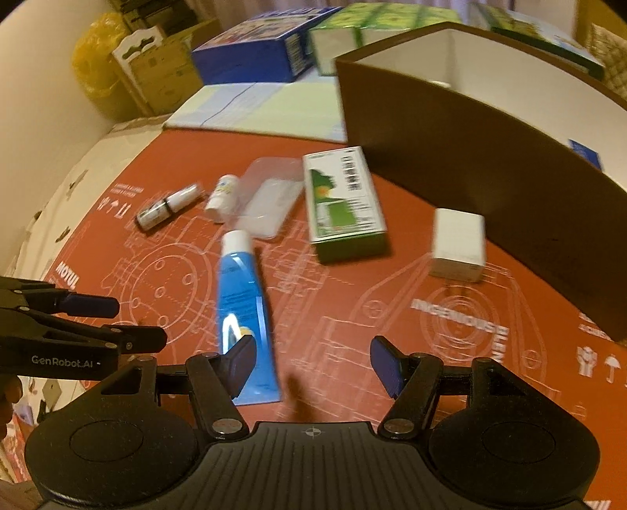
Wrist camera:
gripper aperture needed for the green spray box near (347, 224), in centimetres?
5.8 cm.
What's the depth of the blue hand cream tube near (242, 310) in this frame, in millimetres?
219 mm.
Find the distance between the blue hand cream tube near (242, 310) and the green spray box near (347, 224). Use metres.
0.104 m.
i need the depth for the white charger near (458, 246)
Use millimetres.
199 mm.
